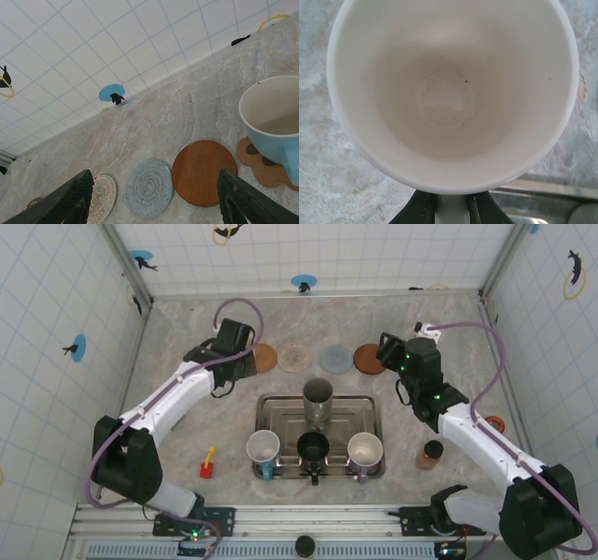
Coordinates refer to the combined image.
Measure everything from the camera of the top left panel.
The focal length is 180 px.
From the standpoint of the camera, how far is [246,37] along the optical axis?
0.47 metres

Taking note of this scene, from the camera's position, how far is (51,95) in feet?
1.85

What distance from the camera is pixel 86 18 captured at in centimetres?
41.6

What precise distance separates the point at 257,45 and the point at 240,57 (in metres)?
0.04

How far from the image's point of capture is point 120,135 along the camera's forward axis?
47.6cm

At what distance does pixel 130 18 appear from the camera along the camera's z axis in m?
0.42

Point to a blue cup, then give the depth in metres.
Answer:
(273, 119), 0.260 metres

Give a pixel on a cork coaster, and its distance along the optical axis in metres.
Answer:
(261, 169), 0.261 metres

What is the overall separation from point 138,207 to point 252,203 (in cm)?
30.5

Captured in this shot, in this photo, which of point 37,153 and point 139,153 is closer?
point 139,153

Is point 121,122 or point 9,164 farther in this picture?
point 9,164

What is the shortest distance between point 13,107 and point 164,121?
50.7 cm

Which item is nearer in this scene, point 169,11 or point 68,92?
point 169,11

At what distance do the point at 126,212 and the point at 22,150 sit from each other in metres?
0.65

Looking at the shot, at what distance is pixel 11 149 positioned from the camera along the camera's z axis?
29.33 inches

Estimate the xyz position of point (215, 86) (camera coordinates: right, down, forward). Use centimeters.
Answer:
(14.2, -5.7, 40.7)

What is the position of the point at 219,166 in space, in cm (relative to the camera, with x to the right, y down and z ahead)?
(10.9, 8.6, 28.9)

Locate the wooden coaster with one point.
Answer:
(203, 172)

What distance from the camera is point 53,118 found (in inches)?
25.10

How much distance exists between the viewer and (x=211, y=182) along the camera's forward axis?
0.28 meters
